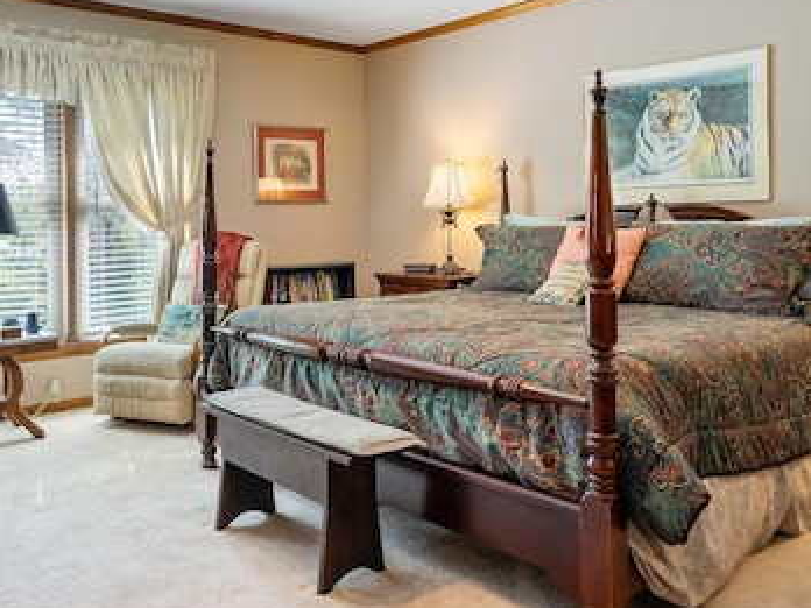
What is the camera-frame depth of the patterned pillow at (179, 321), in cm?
476.6
